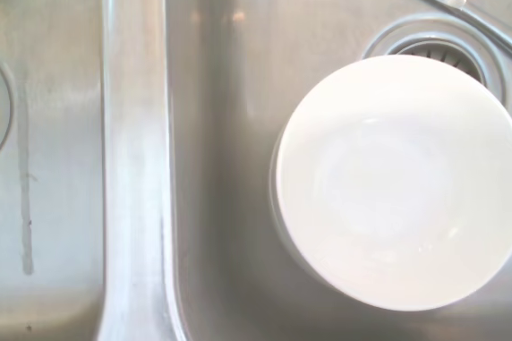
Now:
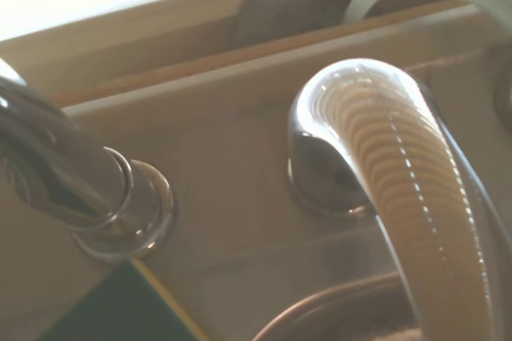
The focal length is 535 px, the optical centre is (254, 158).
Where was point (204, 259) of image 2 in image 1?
out of view
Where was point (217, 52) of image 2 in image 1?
out of view
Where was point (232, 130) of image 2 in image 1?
out of view
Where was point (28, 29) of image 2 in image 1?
out of view
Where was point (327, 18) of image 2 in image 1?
out of view
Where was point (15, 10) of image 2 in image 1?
out of view
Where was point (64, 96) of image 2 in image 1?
out of view
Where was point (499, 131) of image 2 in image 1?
out of view
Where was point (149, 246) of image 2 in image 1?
out of view
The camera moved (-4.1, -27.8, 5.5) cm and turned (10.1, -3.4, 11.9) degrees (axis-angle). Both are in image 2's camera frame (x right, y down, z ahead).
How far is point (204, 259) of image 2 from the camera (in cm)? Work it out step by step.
Same point in image 1: out of view, so can't triangulate
Depth ≈ 24.1 cm
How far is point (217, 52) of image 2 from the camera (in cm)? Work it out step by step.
Same point in image 1: out of view, so can't triangulate
Depth ≈ 43.1 cm
